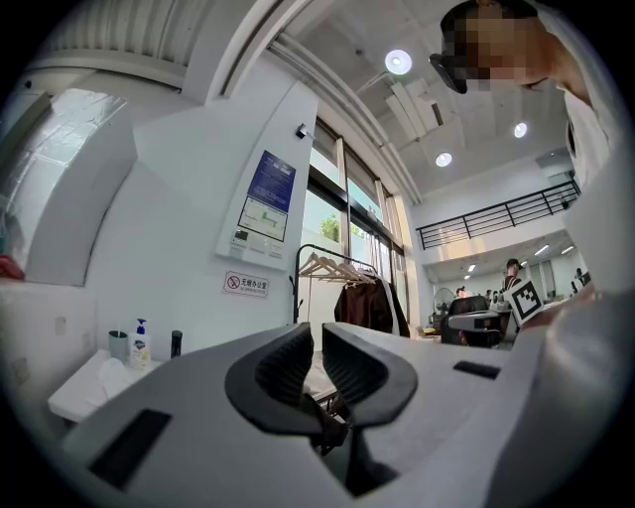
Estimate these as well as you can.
more remote of pixel (386, 230) and pixel (333, 316): Pixel (386, 230).
pixel (391, 306) camera depth: 1.09 m.
pixel (235, 322) z distance from camera: 0.68 m.
pixel (433, 210) ↔ pixel (332, 122) distance: 4.33 m.
depth reading for pixel (433, 210): 4.34 m.
Distance (pixel (235, 322), pixel (391, 306)): 1.11 m.
